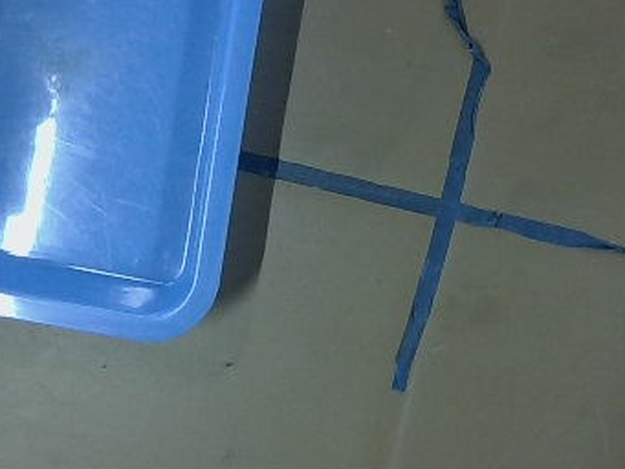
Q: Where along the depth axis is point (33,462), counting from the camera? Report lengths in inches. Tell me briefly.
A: Measured from the camera, point (33,462) is 19.3 inches away.
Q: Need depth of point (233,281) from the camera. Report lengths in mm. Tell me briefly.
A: Looking through the camera, point (233,281) is about 457 millimetres away.
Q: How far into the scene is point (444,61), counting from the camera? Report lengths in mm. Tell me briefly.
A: Point (444,61) lies at roughly 423 millimetres from the camera.
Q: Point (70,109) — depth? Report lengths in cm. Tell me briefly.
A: Seen from the camera, point (70,109) lies at a depth of 45.2 centimetres.
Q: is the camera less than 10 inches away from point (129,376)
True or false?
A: false
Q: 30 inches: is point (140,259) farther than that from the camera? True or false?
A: false
